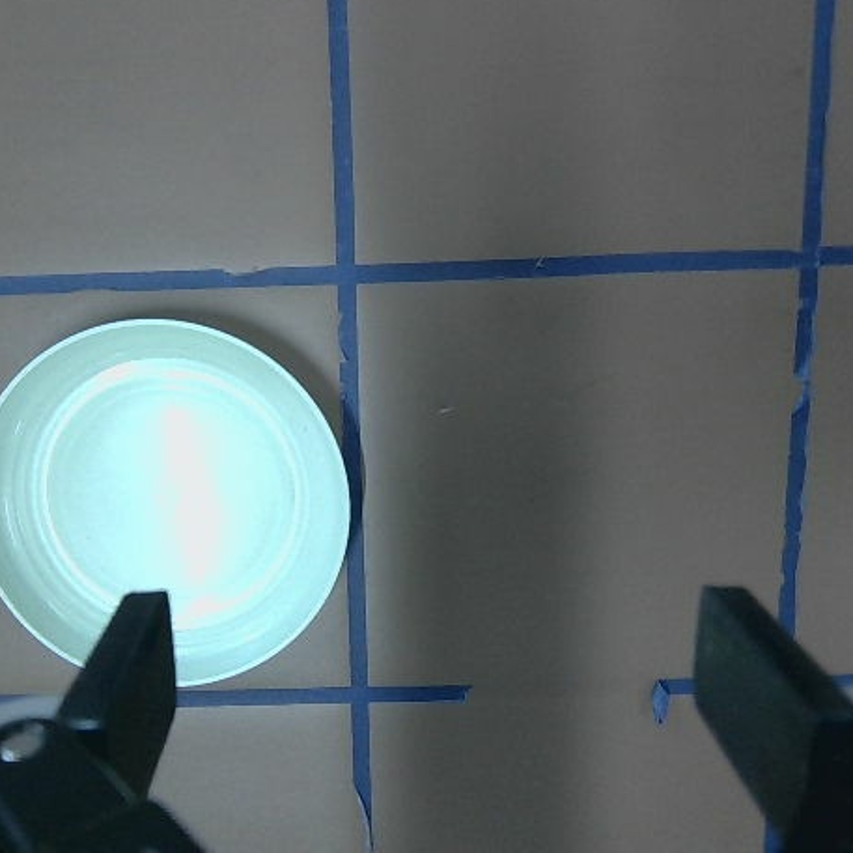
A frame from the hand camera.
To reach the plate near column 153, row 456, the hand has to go left.
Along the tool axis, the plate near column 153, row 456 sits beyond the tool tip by 29.8cm.
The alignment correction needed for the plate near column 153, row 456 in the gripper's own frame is 13.3cm left and 5.3cm down.
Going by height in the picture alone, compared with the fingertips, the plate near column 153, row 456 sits higher.
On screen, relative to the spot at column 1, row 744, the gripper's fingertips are higher.
